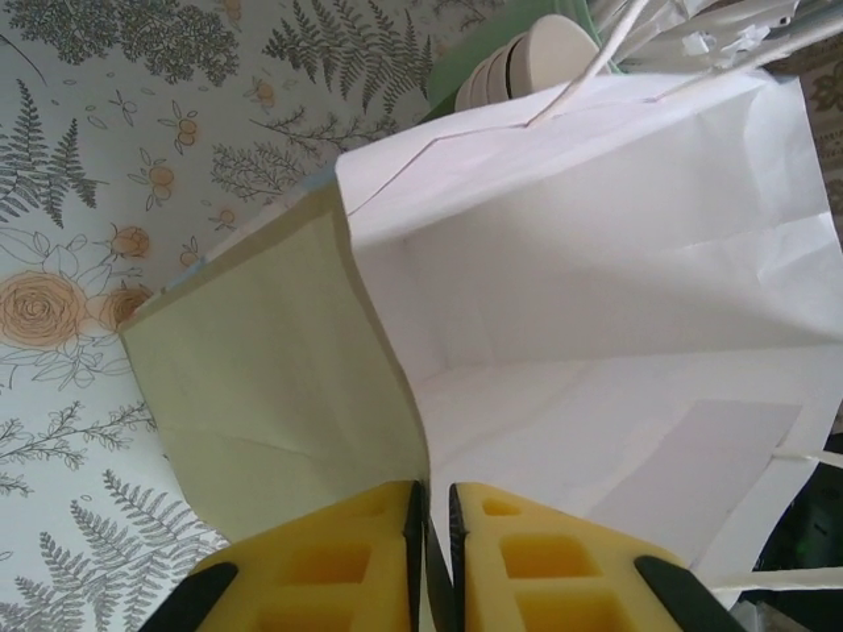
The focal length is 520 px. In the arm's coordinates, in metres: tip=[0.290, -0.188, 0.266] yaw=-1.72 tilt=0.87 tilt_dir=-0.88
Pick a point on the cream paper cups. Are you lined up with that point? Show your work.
Cream paper cups: pixel (527, 59)
Going straight down, the gripper lands at: (184, 439)
Offset right in the image ≈ 0.136 m
Offset up in the image ≈ 0.198 m
Image right, in the arm's axes = (cos(yaw), sin(yaw)) = (cos(-1.72), sin(-1.72)) = (-0.149, -0.989)
Image up, in the arm's axes = (-sin(yaw), cos(yaw)) = (0.989, -0.149)
Move = offset right × image right + offset up × image up = 0.136 × (-0.149, -0.989) + 0.198 × (0.989, -0.149) = (0.176, -0.164) m
Goal = tip + move = (0.290, -0.188) + (0.176, -0.164) = (0.466, -0.352) m
Length of the move = √(0.176² + (-0.164)²) = 0.241 m
Lined up (within 0.02 m)? 0.241 ≥ 0.02, so no
